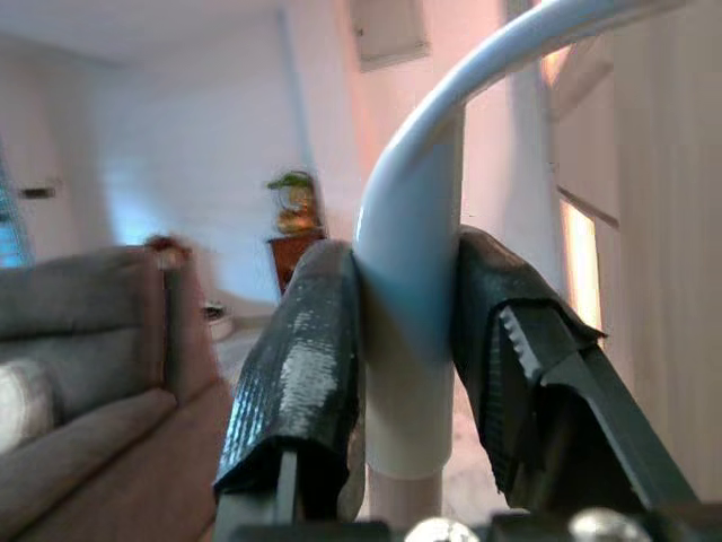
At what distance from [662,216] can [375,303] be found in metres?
0.99

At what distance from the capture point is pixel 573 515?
0.06 m

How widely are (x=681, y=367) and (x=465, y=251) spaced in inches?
41.59

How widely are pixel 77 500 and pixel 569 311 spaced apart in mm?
1113

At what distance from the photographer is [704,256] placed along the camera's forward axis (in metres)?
0.86

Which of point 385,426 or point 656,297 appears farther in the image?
point 656,297

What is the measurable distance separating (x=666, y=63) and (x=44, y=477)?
4.565 ft

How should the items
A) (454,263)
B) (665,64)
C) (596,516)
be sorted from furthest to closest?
1. (665,64)
2. (454,263)
3. (596,516)

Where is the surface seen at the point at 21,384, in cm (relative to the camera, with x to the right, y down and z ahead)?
(-81.3, 28.4, 109.7)

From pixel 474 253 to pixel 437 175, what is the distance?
0.048 feet

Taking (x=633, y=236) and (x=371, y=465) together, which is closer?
(x=371, y=465)

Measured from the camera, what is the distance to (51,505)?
2.812 ft

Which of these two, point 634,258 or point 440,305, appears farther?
point 634,258

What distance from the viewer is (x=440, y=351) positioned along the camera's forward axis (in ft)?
0.29

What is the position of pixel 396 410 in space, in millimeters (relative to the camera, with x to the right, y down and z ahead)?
(7, 29, 93)

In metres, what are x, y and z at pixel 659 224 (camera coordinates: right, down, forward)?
(0.575, -0.080, 0.880)

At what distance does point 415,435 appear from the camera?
0.318ft

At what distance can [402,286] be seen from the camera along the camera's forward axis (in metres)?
0.08

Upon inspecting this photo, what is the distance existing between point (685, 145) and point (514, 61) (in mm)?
998

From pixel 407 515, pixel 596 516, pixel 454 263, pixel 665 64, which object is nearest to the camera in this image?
pixel 596 516

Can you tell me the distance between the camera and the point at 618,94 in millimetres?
908

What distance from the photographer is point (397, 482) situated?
100mm

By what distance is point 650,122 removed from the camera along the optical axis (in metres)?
0.87
